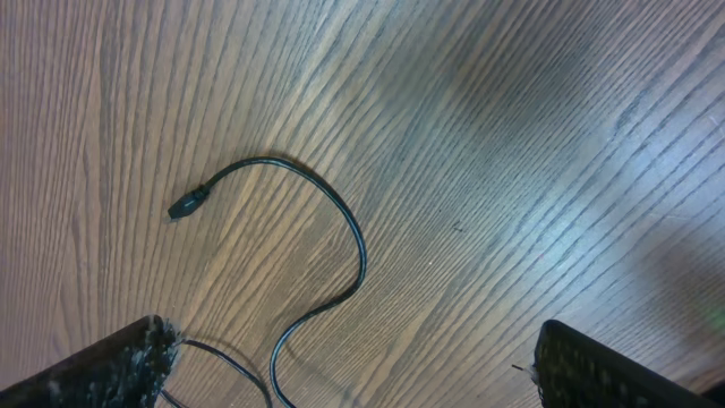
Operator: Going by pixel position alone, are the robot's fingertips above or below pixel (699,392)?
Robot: above
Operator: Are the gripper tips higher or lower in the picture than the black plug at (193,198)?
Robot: lower
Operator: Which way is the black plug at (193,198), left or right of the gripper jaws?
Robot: left
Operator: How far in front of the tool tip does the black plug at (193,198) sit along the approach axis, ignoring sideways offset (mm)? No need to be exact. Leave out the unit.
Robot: 180
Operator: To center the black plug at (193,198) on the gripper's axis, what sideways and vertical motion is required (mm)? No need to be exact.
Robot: left: 126 and down: 41
